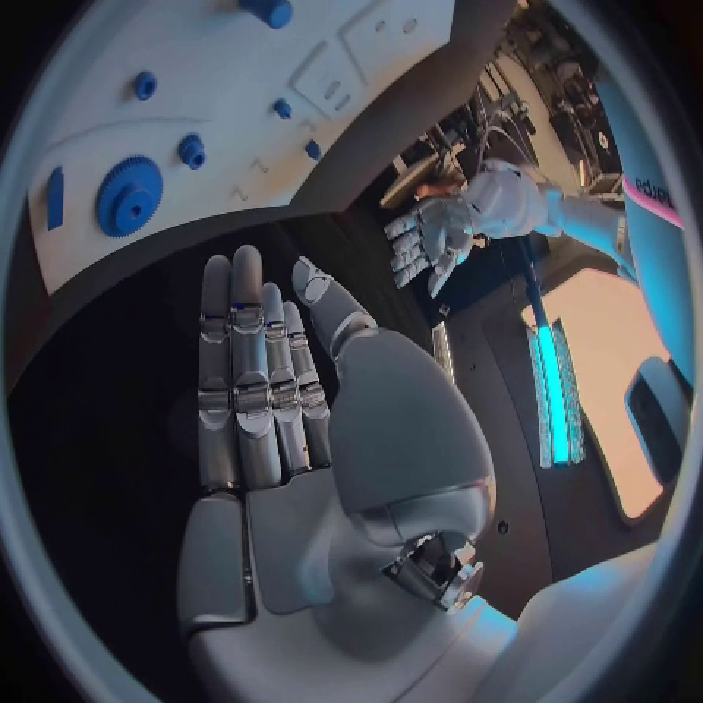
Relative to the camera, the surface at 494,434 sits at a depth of 1.3 m.
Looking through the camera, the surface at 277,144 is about 0.2 m away.
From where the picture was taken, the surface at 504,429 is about 1.2 m away.
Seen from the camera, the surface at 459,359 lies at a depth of 2.2 m.
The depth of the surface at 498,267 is 2.4 m.
